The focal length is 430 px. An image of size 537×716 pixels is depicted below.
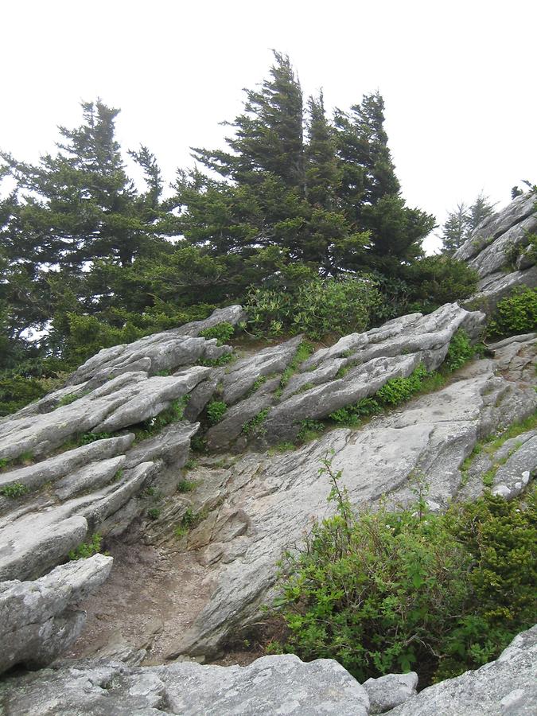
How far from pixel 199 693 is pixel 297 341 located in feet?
38.6

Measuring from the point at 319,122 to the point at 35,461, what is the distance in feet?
63.9

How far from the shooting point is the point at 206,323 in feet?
53.9

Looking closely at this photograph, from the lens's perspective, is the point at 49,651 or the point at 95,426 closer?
the point at 49,651

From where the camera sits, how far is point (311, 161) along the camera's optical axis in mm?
21406

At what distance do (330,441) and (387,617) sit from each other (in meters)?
6.07

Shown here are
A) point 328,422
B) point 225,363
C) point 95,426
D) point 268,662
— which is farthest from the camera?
point 225,363

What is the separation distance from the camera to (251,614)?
7016 mm

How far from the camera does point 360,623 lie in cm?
580

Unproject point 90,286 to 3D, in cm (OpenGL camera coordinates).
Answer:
(-940, 376, -2275)

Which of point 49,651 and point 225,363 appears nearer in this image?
point 49,651

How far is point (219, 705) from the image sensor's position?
4.57 metres

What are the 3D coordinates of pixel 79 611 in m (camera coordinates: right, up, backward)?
(-2.66, -3.57, -6.08)

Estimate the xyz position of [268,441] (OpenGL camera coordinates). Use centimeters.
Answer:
(0, -239, -1228)

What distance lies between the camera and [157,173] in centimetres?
3067

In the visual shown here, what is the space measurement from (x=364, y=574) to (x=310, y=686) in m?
1.70

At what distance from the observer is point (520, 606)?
486cm

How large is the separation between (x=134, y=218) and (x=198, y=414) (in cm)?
1513

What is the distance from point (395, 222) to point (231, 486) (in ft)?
46.7

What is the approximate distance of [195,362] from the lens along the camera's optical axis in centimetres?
1411

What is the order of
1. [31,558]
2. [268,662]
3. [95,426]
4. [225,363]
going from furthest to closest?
[225,363], [95,426], [31,558], [268,662]

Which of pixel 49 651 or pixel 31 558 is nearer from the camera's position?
pixel 49 651

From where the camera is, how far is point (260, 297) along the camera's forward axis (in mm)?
17328
